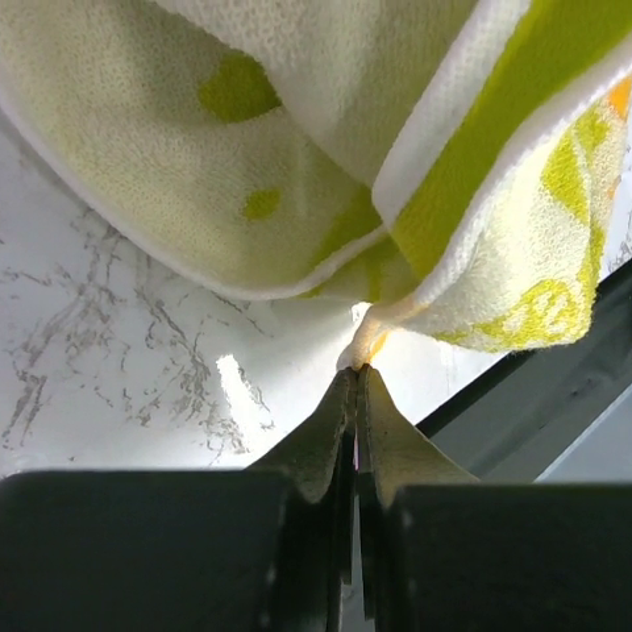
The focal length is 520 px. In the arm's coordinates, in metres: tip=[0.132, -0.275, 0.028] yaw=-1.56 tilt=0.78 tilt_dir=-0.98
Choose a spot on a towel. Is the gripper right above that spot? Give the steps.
Towel: pixel (408, 157)
Where the gripper would land: (312, 352)
Gap right in the picture ~ -0.019 m, after correcting for the viewing angle (in raw pixels, the point is right of the landing spot)
Gap up in the picture ~ 0.071 m
Picture right, in the arm's axes = (cos(yaw), sin(yaw)) = (cos(-1.56), sin(-1.56)) = (0.011, -1.000)
Picture up, in the arm's axes = (-sin(yaw), cos(yaw)) = (1.000, 0.011)
Move = gap right * picture right + gap up * picture up = -0.019 * (0.011, -1.000) + 0.071 * (1.000, 0.011) = (0.071, 0.020) m
Goal = tip + move = (0.132, -0.275) + (0.071, 0.020) = (0.203, -0.255) m
Length of the move = sqrt(0.071**2 + 0.020**2) = 0.074 m
Lined up (within 0.02 m)? 0.074 >= 0.02, so no
